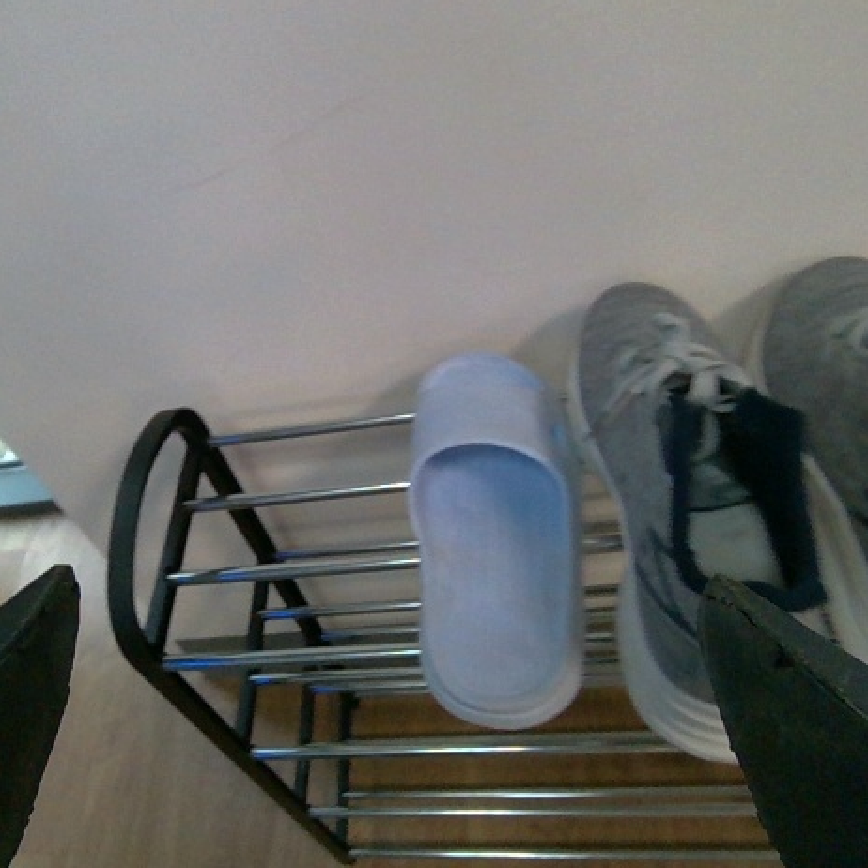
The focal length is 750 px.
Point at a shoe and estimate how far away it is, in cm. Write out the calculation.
Pixel: (493, 506)
Endpoints: (481, 353), (509, 728)
Size in pixels = sqrt((509 - 481)^2 + (728 - 353)^2) = 376 px
Physical size ≈ 20.2 cm
Depth = focal length * physical size / size in pixels = 750 * 20.2 / 376 = 40.3 cm
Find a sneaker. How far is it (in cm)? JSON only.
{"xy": [844, 337], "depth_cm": 36.5}
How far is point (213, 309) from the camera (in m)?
0.481
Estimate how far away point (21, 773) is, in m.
0.084
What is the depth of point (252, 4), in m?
0.349
